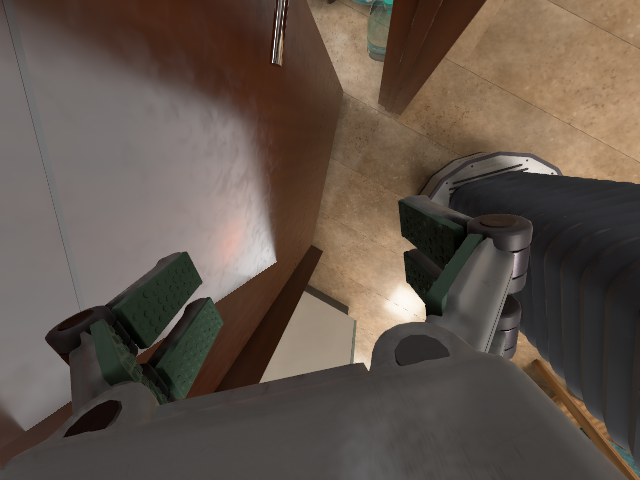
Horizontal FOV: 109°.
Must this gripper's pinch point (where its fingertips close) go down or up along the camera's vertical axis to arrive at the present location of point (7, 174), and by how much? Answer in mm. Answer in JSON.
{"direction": "up", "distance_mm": 56}

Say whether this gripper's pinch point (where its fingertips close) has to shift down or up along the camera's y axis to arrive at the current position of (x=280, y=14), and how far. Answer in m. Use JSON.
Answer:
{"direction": "up", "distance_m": 0.309}

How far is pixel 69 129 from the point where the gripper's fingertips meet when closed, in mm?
201

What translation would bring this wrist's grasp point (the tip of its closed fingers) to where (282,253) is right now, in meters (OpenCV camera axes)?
(-0.128, 0.034, 0.706)

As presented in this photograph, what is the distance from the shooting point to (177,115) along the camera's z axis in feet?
0.823

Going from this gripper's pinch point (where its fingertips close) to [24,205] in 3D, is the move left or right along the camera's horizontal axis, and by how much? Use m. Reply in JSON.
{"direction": "left", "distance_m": 0.189}

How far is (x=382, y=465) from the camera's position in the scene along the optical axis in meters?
0.024

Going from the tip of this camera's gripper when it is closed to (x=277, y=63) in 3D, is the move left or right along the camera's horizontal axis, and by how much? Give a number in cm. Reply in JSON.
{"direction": "left", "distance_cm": 5.0}

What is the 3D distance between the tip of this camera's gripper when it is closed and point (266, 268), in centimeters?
59.5

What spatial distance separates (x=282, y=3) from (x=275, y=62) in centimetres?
6.4

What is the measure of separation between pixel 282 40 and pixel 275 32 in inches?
0.46

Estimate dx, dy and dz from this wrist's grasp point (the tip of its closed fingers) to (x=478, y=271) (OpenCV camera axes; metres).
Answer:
(0.048, -0.007, -0.072)

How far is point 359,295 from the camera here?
157.3cm

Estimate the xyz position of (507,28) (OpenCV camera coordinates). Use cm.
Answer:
(80.5, -90.9, 98.0)

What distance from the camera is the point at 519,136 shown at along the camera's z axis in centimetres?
109.7

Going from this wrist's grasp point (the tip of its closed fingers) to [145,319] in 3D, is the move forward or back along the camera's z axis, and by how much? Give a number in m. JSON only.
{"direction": "back", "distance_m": 0.041}

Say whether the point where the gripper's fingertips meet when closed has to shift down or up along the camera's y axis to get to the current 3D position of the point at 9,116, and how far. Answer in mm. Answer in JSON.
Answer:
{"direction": "up", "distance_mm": 89}

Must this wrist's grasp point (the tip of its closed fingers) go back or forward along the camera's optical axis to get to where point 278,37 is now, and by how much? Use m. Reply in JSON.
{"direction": "forward", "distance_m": 0.179}

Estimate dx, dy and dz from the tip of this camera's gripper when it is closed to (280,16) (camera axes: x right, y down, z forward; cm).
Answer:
(-4.2, -30.7, 17.0)
